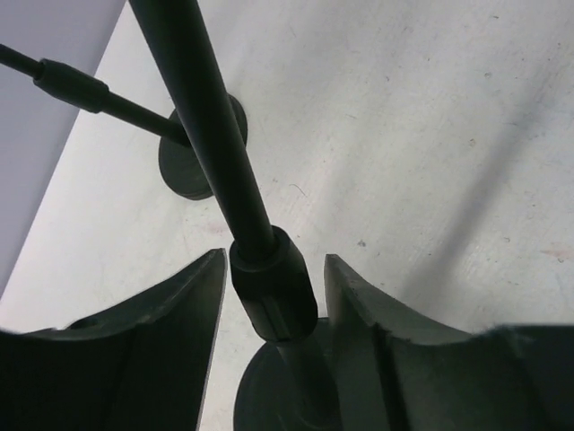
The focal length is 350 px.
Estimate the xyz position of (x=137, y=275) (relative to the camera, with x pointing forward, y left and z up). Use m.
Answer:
(0.382, 0.160, -0.061)

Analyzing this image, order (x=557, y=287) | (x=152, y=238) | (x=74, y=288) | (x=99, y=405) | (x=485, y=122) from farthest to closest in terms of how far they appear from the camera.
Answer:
(x=74, y=288)
(x=152, y=238)
(x=485, y=122)
(x=557, y=287)
(x=99, y=405)

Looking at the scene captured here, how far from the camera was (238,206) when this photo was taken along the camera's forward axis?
0.102 metres

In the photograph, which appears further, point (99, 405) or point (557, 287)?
point (557, 287)

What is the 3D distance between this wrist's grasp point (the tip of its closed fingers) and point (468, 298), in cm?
12.8

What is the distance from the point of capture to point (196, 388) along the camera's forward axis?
0.106 metres

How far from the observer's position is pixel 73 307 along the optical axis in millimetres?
445

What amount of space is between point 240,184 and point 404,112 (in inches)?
7.23

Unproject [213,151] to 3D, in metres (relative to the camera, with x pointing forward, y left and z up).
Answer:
(0.091, 0.019, 0.018)

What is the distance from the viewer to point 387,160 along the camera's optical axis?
0.244m

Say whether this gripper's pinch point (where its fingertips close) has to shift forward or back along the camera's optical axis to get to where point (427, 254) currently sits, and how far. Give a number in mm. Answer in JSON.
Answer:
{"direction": "forward", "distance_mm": 71}

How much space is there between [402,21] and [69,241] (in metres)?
0.473

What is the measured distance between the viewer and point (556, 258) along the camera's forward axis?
18.4 centimetres

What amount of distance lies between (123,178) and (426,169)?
35.0 cm

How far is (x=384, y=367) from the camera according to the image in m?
0.057

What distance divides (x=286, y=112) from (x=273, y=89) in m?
0.030

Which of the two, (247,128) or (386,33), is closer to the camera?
(386,33)

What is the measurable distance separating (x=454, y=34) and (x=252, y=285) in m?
0.222

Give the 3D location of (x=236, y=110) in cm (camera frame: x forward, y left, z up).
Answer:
(32.4, 4.5, 10.0)

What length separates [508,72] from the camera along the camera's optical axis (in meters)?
0.210

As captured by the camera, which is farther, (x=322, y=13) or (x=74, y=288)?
(x=74, y=288)

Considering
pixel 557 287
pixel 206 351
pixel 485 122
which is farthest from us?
pixel 485 122

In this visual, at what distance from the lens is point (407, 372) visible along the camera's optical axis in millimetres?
49

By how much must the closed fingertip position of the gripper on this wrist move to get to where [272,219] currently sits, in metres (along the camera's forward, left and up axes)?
(0.143, 0.006, 0.017)

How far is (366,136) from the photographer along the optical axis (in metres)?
0.256

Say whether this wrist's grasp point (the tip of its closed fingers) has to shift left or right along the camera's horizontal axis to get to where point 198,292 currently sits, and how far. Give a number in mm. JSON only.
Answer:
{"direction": "left", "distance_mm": 21}

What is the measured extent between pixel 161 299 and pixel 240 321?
21.3cm
